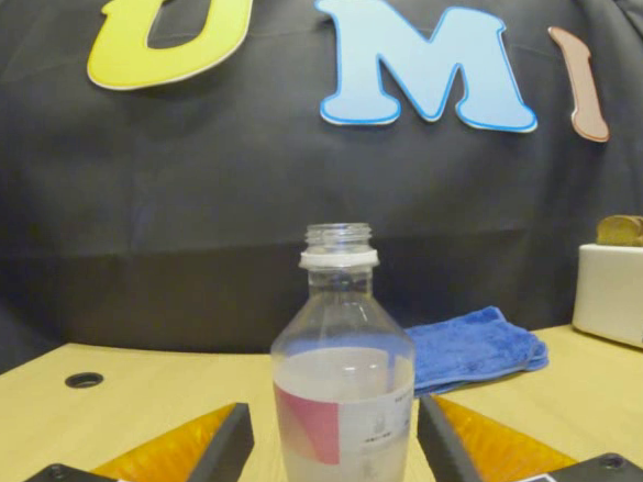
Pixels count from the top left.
The camera is separated from the surface at (307, 350) by 129 mm.
The picture puts the surface at (246, 369) at a depth of 455 mm.
Comparing how far the surface at (75, 246) and the surface at (258, 462) are from the camera, the farther is the surface at (75, 246).
The direct distance between the surface at (462, 276) and the surface at (246, 369) works out to 355 mm.
The depth at the surface at (69, 326) is 494 mm.
